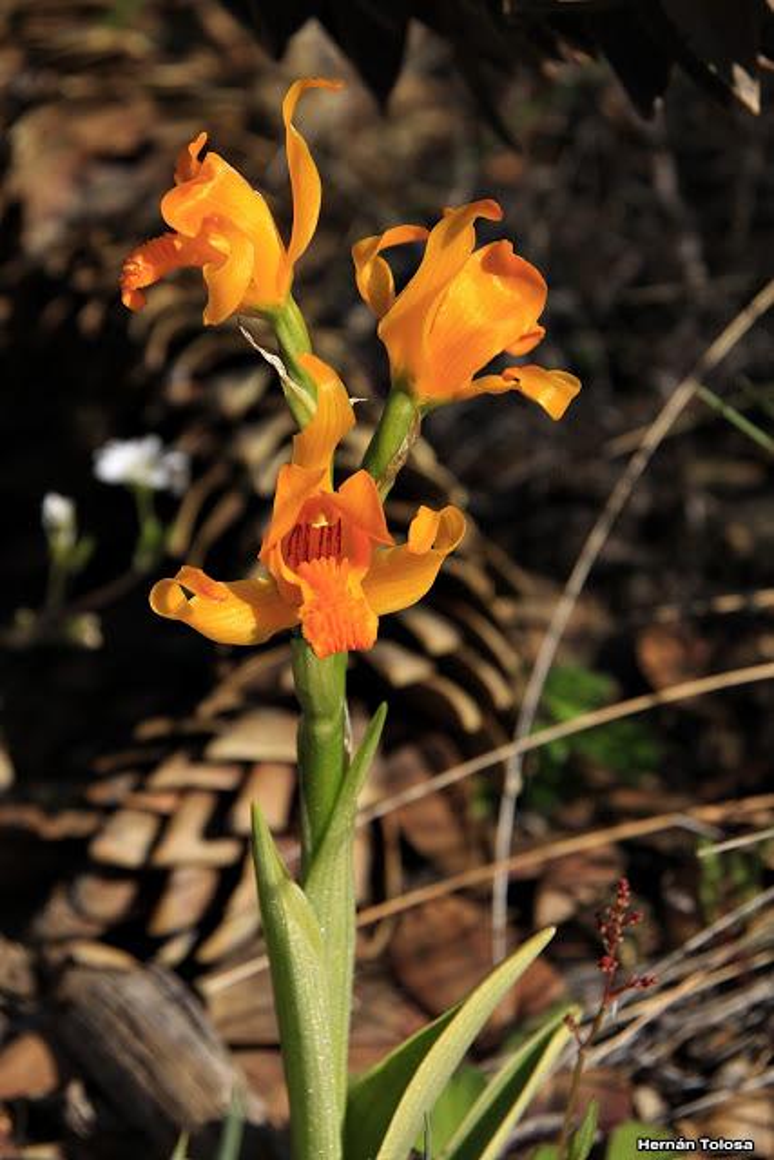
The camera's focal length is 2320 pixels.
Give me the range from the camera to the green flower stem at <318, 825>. 38.7 cm or so.
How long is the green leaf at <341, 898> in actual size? I'd guess 6.9 cm.
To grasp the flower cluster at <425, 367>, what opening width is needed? Around 7.5 cm across.
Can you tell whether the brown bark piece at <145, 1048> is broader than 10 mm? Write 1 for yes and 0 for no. 1
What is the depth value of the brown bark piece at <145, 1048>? 46.7 cm from the camera.
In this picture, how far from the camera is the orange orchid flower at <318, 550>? Roughly 37.2 cm.
